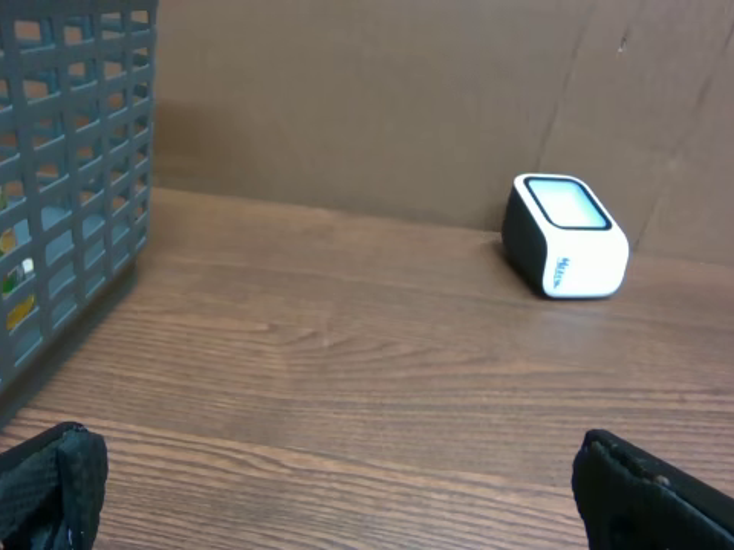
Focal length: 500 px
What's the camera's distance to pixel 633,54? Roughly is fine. About 21 inches from the camera.
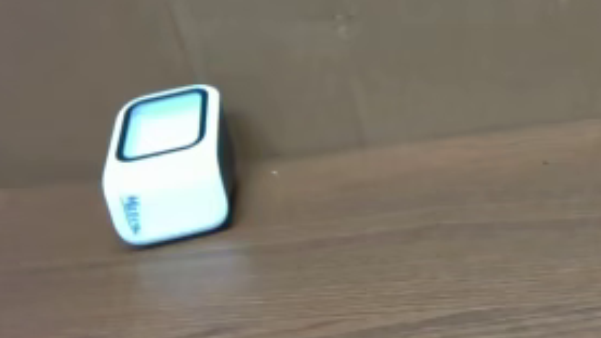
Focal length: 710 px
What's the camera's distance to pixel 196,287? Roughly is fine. About 20 inches from the camera.
